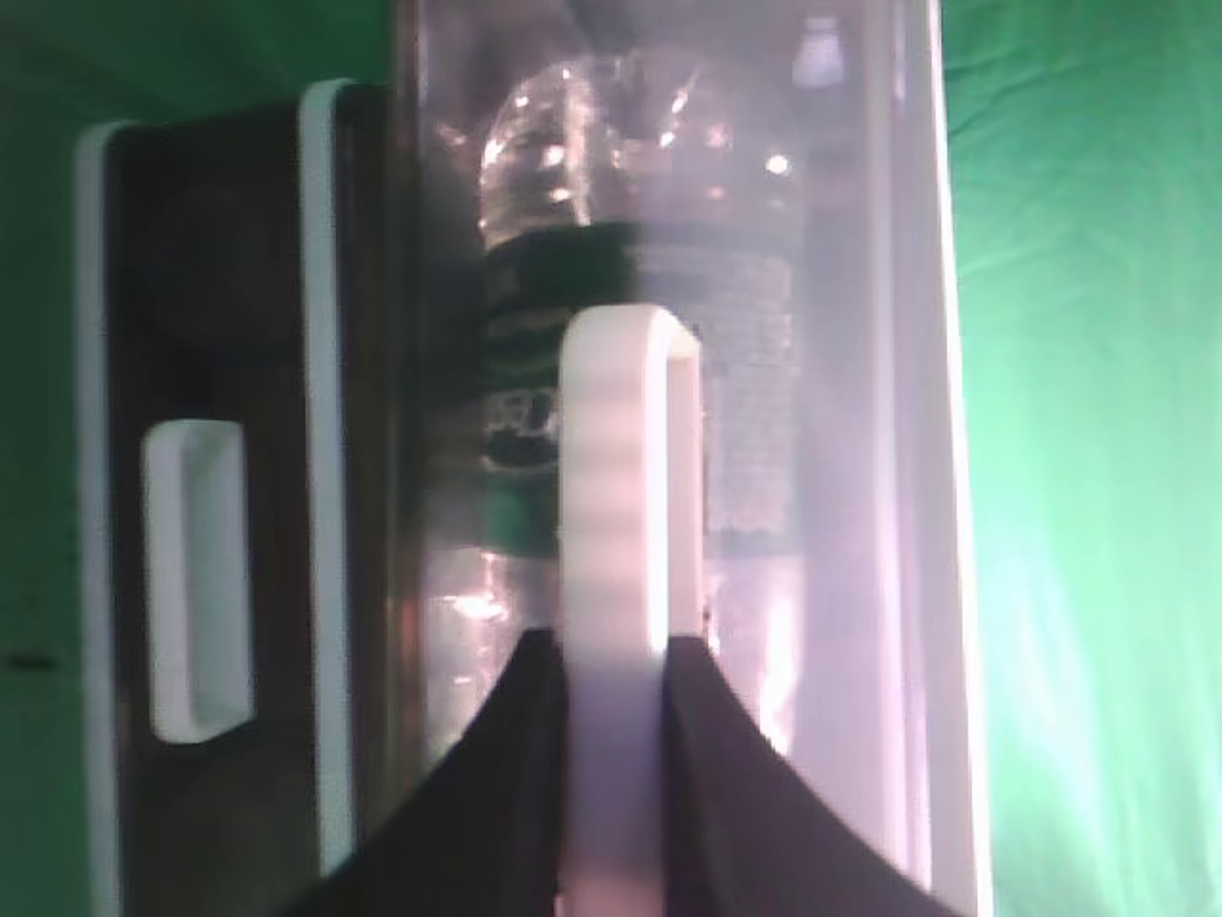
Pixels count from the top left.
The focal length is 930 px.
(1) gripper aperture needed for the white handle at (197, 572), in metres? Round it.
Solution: My estimate is 0.03 m.
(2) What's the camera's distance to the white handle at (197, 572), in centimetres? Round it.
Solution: It's 29 cm away.
